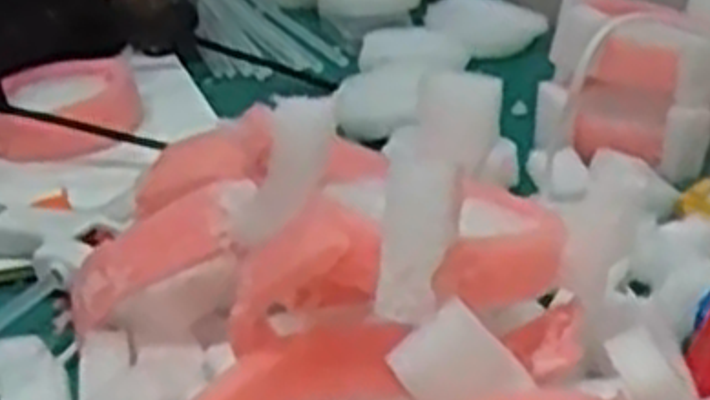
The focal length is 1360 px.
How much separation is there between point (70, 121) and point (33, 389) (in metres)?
0.293

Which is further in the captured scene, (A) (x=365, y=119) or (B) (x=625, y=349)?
(A) (x=365, y=119)

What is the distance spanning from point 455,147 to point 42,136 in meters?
0.364

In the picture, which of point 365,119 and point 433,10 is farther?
point 433,10

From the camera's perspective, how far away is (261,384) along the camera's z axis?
20.45 inches

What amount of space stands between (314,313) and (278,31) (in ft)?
1.693

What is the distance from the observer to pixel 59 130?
0.842 metres

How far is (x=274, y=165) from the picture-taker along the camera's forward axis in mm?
527

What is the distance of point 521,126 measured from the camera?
0.857 m

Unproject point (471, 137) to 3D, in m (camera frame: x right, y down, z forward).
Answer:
(0.049, -0.026, 0.573)

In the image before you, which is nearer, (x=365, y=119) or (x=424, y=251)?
(x=424, y=251)

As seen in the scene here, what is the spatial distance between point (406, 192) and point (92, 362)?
7.53 inches

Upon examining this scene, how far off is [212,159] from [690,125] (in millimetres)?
328

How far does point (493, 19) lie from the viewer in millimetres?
1003

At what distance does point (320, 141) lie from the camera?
54.8 centimetres

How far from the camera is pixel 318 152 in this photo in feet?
1.791

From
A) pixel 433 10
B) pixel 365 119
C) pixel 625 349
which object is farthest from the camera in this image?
pixel 433 10

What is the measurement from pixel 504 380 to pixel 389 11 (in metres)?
0.581

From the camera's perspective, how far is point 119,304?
1.972 feet

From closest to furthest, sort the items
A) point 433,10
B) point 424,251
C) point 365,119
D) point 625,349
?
point 625,349 < point 424,251 < point 365,119 < point 433,10

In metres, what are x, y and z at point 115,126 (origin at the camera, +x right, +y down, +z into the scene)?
(-0.151, -0.046, 0.854)

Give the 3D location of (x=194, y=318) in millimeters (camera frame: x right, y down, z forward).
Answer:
(-75, 55, 630)

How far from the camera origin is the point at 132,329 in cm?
62.4
